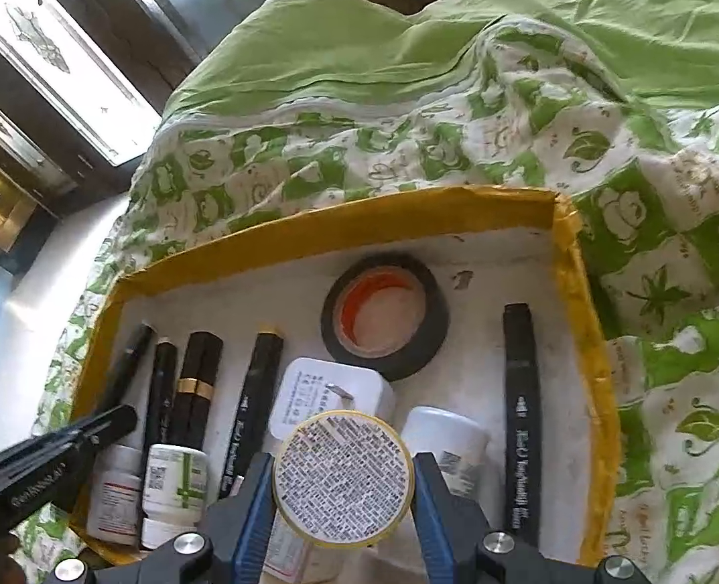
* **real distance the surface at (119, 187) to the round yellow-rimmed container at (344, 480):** 213.9 centimeters
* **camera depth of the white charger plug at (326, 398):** 17.1 centimeters
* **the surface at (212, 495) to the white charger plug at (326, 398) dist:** 9.3 centimeters
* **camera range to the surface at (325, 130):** 28.6 centimeters
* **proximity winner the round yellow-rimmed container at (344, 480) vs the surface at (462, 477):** the round yellow-rimmed container at (344, 480)
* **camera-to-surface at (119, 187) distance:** 177.9 centimeters
